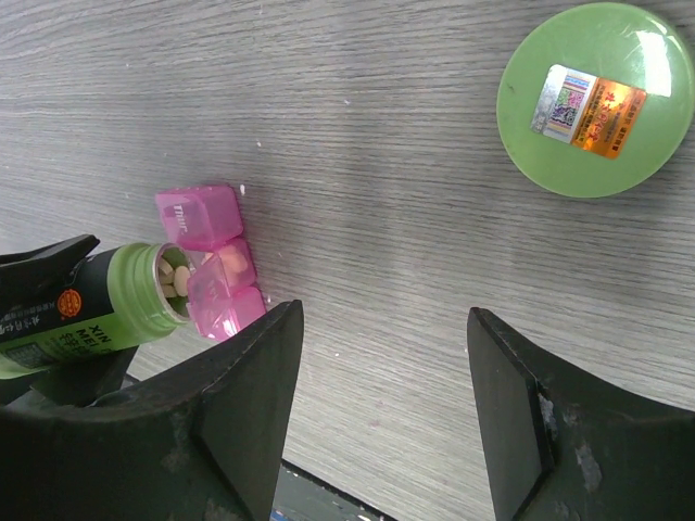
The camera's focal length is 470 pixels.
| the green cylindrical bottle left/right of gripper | Left |
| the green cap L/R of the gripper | Right |
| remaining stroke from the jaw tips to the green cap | 27 mm |
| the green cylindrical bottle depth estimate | 212 mm |
